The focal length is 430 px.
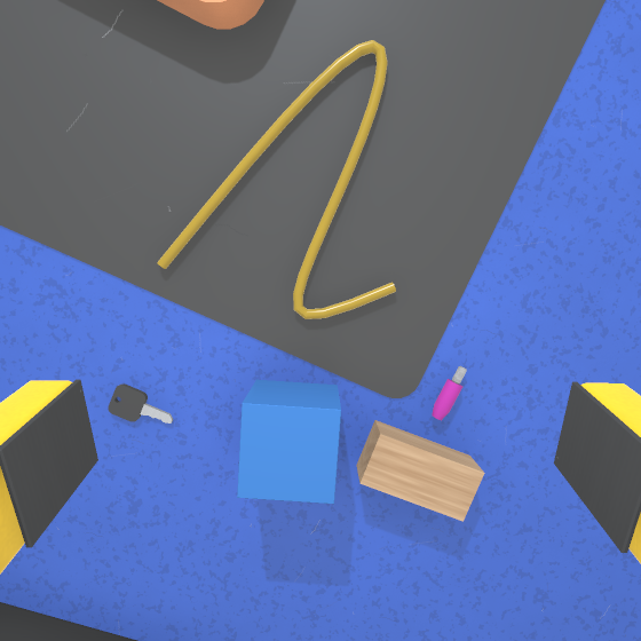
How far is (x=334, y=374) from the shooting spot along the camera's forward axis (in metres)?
0.277

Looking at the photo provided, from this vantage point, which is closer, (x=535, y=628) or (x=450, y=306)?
(x=450, y=306)

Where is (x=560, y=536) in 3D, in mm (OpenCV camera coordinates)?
(161, 145, 288)

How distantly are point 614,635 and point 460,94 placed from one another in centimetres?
37.5

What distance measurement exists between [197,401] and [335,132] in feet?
0.623

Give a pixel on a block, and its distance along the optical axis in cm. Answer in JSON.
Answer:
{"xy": [419, 471], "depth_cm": 25.7}

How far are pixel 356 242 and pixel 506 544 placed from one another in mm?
225

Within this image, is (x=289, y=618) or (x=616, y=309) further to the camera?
(x=289, y=618)

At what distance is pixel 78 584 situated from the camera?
29.1cm

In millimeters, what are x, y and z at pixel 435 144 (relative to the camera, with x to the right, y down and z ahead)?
(70, -107, 261)

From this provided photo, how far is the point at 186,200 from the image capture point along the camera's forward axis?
0.867ft

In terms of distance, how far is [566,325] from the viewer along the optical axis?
10.77 inches

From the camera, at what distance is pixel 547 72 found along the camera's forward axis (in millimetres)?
257

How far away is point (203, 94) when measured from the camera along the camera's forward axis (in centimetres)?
25.8

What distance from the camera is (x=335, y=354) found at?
274mm

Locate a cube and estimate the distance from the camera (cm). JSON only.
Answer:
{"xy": [290, 442], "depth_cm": 22.7}

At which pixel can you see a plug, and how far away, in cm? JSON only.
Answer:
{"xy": [449, 394], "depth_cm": 26.8}

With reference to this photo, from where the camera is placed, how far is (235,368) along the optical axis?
27.6 cm

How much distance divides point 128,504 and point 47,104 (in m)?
0.257

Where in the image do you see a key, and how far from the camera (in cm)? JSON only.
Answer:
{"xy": [134, 405], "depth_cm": 27.5}
